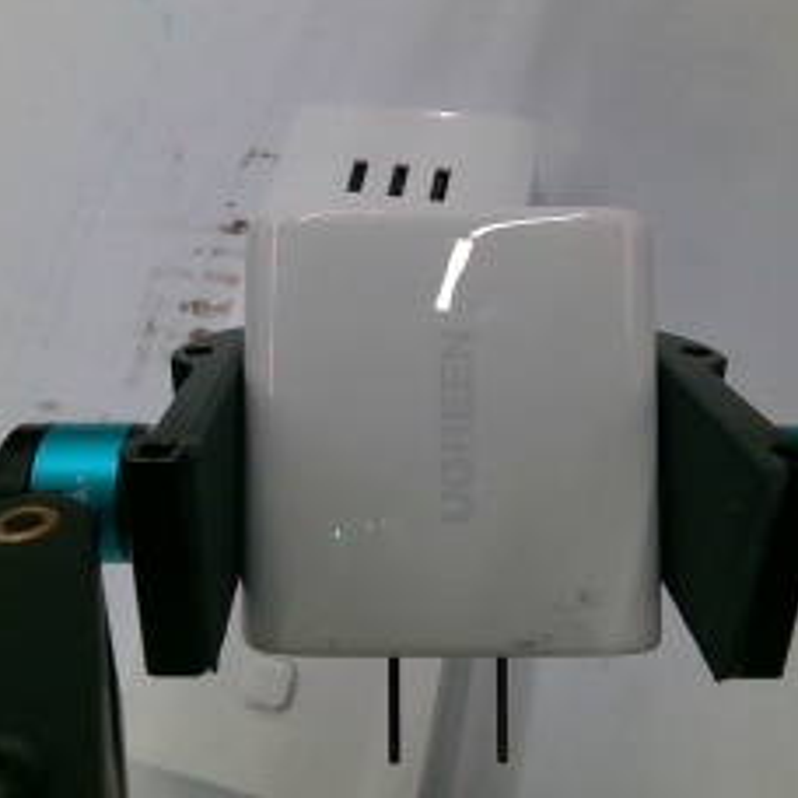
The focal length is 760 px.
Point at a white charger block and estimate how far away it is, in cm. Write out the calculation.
Position in the image: (456, 526)
Endpoints: (250, 432), (652, 432)
Apparent span = 652 - 250 = 402 px
Physical span: about 4.4 cm
Depth = focal length * physical span / apparent span = 760 * 4.4 / 402 = 8.3 cm
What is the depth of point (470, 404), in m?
0.08
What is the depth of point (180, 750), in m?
0.20
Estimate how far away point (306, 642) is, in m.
0.09
